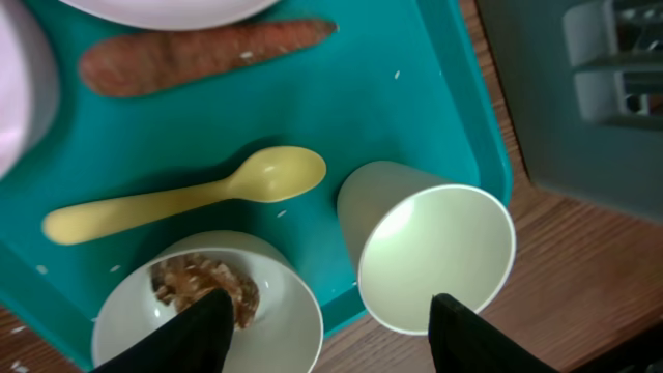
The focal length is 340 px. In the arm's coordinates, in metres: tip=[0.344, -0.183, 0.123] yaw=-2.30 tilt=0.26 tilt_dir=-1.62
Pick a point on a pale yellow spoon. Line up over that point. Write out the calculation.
Pale yellow spoon: at (284, 170)
Spot straight below the gripper: (293, 190)
Gap right in the image ≈ -0.005 m
Gap up in the image ≈ 0.013 m
Image right, in the arm's axes = (cos(yaw), sin(yaw)) = (cos(-2.30), sin(-2.30)) = (-0.666, -0.746)
Image up, in the arm's axes = (-sin(yaw), cos(yaw)) = (0.746, -0.666)
Move = gap right · image right + gap up · image up = -0.005 · (-0.666, -0.746) + 0.013 · (0.746, -0.666) = (0.013, -0.005) m
Goal = tip + move = (0.344, -0.183) + (0.013, -0.005) = (0.357, -0.188) m
Distance to move = √(0.013² + (-0.005)²) = 0.014 m
Lined up to begin with (within 0.02 m)? 0.014 < 0.02, so yes
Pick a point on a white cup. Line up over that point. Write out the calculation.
White cup: at (429, 232)
Spot straight below the gripper: (293, 190)
Gap right in the image ≈ 0.076 m
Gap up in the image ≈ -0.022 m
Image right, in the arm's axes = (cos(yaw), sin(yaw)) = (cos(-2.30), sin(-2.30)) = (-0.666, -0.746)
Image up, in the arm's axes = (-sin(yaw), cos(yaw)) = (0.746, -0.666)
Move = gap right · image right + gap up · image up = 0.076 · (-0.666, -0.746) + (-0.022) · (0.746, -0.666) = (-0.067, -0.042) m
Goal = tip + move = (0.344, -0.183) + (-0.067, -0.042) = (0.277, -0.225) m
Distance to move = √((-0.067)² + (-0.042)²) = 0.079 m
Lined up to begin with (within 0.02 m)? 0.079 ≥ 0.02, so no
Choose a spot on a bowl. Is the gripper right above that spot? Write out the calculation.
Bowl: at (277, 346)
Spot straight below the gripper: (293, 190)
Gap right in the image ≈ -0.014 m
Gap up in the image ≈ -0.104 m
Image right, in the arm's axes = (cos(yaw), sin(yaw)) = (cos(-2.30), sin(-2.30)) = (-0.666, -0.746)
Image up, in the arm's axes = (-sin(yaw), cos(yaw)) = (0.746, -0.666)
Move = gap right · image right + gap up · image up = -0.014 · (-0.666, -0.746) + (-0.104) · (0.746, -0.666) = (-0.068, 0.080) m
Goal = tip + move = (0.344, -0.183) + (-0.068, 0.080) = (0.276, -0.103) m
Distance to move = √((-0.068)² + 0.080²) = 0.105 m
Lined up (within 0.02 m)? 0.105 ≥ 0.02, so no
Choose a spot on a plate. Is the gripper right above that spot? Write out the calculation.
Plate: at (157, 19)
Spot straight below the gripper: (293, 190)
Gap right in the image ≈ -0.062 m
Gap up in the image ≈ 0.090 m
Image right, in the arm's axes = (cos(yaw), sin(yaw)) = (cos(-2.30), sin(-2.30)) = (-0.666, -0.746)
Image up, in the arm's axes = (-sin(yaw), cos(yaw)) = (0.746, -0.666)
Move = gap right · image right + gap up · image up = -0.062 · (-0.666, -0.746) + 0.090 · (0.746, -0.666) = (0.108, -0.014) m
Goal = tip + move = (0.344, -0.183) + (0.108, -0.014) = (0.452, -0.197) m
Distance to move = √(0.108² + (-0.014)²) = 0.109 m
Lined up (within 0.02 m)? 0.109 ≥ 0.02, so no
